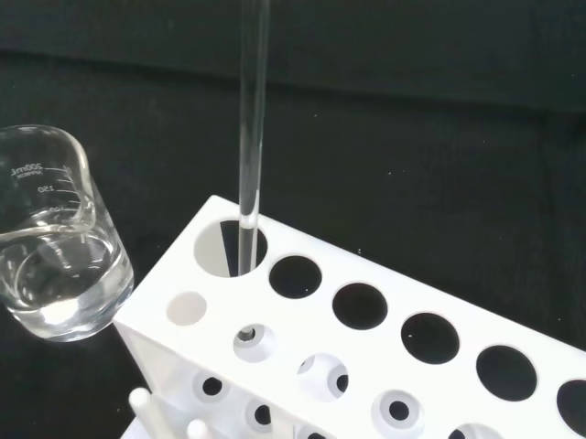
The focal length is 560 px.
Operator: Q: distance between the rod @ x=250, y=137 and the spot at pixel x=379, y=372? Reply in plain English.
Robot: The real-world distance between the rod @ x=250, y=137 and the spot at pixel x=379, y=372 is approximately 96 mm.
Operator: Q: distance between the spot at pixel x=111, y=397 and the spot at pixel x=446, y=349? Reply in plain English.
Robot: The real-world distance between the spot at pixel x=111, y=397 and the spot at pixel x=446, y=349 is approximately 175 mm.
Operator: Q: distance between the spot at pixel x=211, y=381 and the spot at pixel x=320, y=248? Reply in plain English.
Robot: The real-world distance between the spot at pixel x=211, y=381 and the spot at pixel x=320, y=248 is approximately 102 mm.
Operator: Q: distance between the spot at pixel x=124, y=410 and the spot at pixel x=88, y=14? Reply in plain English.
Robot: The real-world distance between the spot at pixel x=124, y=410 and the spot at pixel x=88, y=14 is approximately 351 mm.
